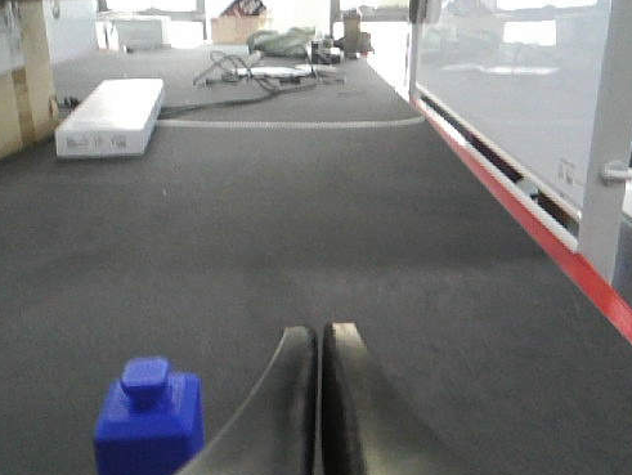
- i need the depth for point column 303, row 189
Use centimetres.
= 88.4
- Give me the depth of point column 538, row 120. Use centimetres.
= 84.5
- distance camera point column 577, row 269
Use centimetres.
= 63.2
- How far is point column 291, row 99 from me, looking through this camera, in centimetres?
= 160.7
